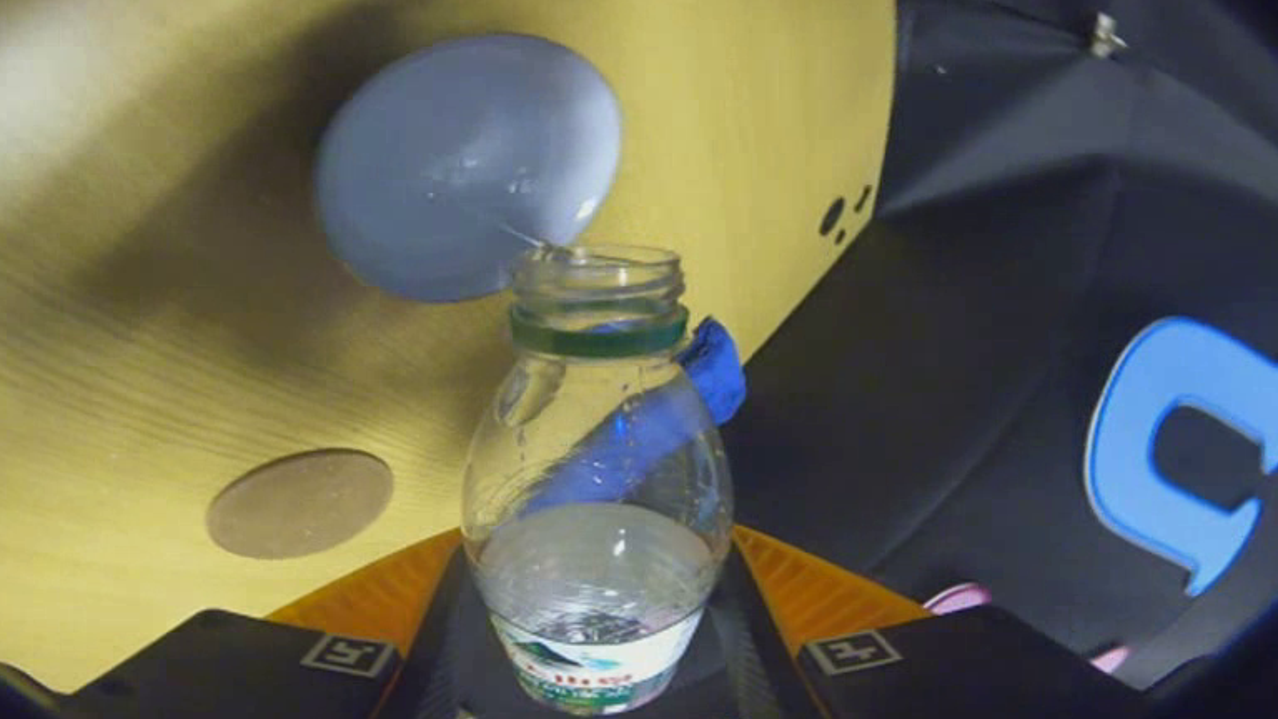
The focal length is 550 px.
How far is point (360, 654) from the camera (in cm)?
7.6
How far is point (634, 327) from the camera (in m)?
0.098
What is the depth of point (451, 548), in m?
0.137
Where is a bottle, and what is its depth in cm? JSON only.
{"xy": [596, 528], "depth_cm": 10.5}
